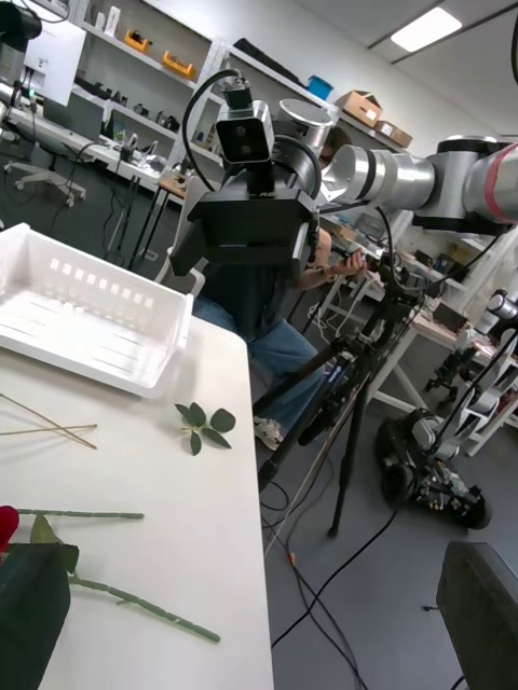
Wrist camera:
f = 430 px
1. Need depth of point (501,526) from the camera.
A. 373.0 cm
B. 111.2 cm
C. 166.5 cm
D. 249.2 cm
D
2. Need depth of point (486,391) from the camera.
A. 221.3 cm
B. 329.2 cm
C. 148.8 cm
A
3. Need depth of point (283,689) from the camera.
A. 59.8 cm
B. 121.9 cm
B
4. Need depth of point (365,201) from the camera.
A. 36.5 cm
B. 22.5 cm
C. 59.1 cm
C
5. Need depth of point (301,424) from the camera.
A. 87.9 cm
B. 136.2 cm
B
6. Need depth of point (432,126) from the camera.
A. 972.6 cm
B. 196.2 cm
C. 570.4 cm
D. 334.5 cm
C
